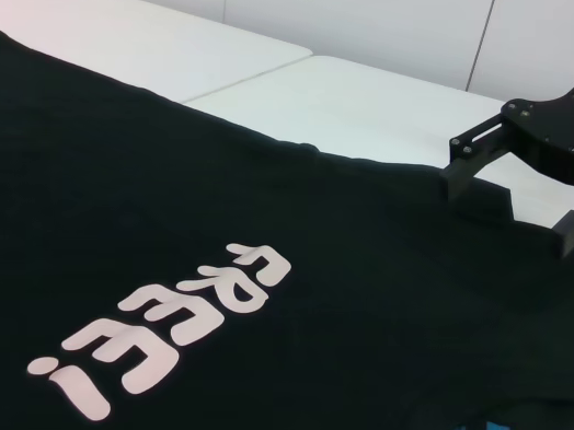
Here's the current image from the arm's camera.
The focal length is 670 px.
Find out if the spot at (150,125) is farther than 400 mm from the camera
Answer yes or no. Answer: Yes.
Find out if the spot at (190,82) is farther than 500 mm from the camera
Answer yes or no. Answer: Yes.
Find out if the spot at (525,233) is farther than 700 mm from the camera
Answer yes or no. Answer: No.
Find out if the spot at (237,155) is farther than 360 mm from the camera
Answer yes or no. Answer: Yes.
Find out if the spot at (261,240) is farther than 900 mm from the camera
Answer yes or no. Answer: No.
